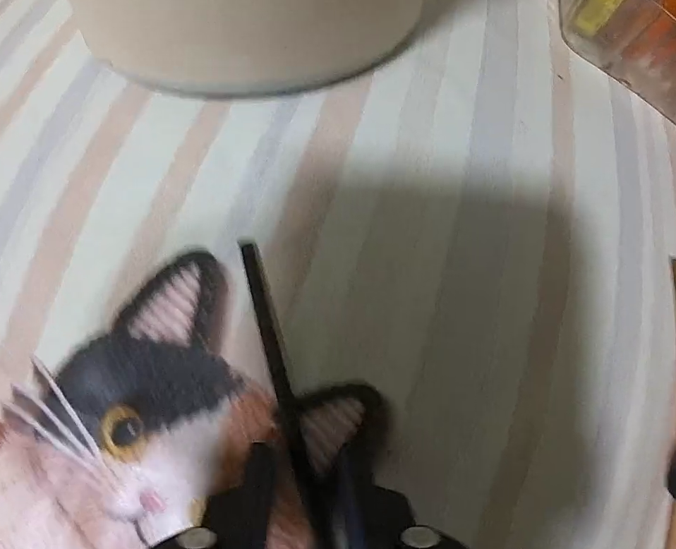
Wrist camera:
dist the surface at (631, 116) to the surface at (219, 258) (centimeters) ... 22
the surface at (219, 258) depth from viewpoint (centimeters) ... 12
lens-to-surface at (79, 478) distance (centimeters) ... 10
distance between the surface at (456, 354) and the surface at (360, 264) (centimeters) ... 4
